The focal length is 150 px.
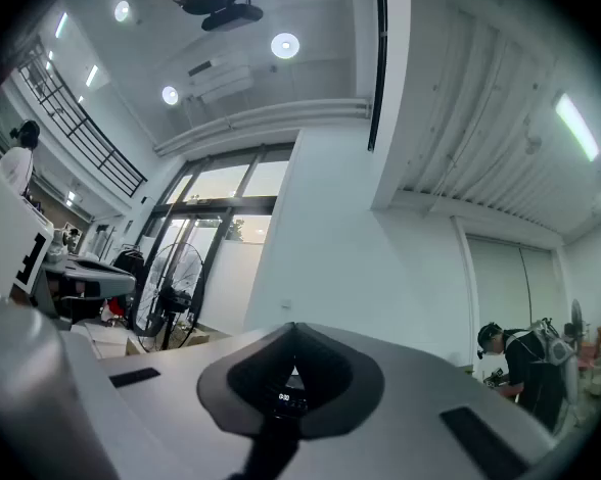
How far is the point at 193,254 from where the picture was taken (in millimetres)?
2350

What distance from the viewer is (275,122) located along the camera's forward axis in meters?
3.273

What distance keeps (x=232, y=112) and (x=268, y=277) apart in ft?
15.519

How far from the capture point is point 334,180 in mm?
2206

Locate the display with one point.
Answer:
[283, 398]

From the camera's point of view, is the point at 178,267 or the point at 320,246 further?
the point at 178,267

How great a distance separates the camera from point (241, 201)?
8.610 ft

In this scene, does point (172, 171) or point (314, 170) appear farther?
point (172, 171)

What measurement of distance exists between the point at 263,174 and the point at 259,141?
1.212 metres

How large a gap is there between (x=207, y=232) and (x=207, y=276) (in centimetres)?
85.0

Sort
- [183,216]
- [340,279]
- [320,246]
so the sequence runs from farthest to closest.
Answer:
[183,216], [320,246], [340,279]

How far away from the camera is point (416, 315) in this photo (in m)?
1.252

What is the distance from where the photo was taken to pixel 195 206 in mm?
2812

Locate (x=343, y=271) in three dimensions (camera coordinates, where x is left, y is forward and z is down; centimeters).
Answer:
(-44.9, 156.3, 32.0)

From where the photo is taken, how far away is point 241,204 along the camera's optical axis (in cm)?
259.0

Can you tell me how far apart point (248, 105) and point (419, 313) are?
5.468 m

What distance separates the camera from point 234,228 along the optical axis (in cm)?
250.1

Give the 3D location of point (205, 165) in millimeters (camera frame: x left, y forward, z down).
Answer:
(2626, 3721, -2106)
